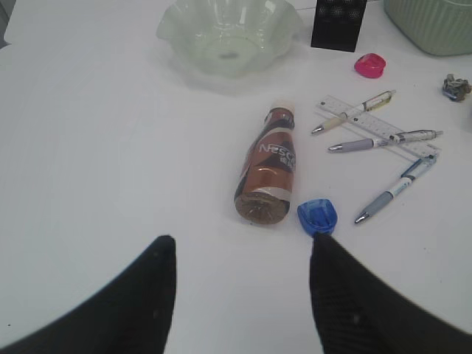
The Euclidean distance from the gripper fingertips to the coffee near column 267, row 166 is 257 millimetres.
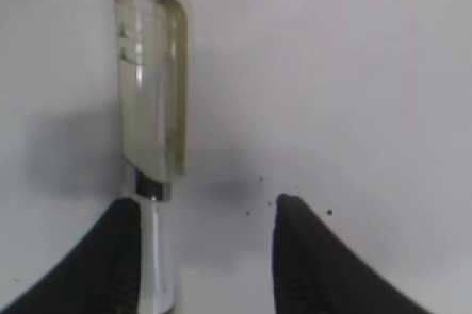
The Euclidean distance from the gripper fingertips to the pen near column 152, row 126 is 28 millimetres.
